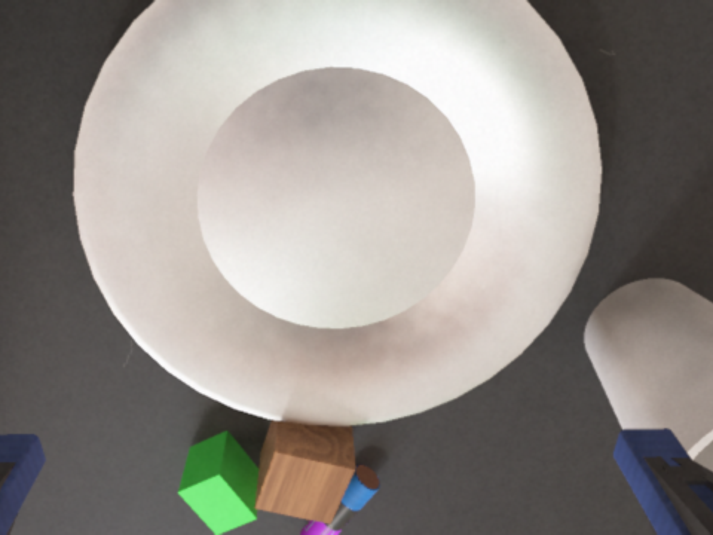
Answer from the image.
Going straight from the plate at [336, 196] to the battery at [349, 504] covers 14.7 cm.
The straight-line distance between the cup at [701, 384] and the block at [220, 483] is 18.1 cm.
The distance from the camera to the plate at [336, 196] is 21.9 cm.
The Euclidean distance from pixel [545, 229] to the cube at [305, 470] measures 13.1 cm.
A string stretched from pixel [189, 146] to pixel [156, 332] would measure 7.3 cm.
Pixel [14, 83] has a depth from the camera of 19.8 cm.
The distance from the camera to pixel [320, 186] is 21.7 cm.
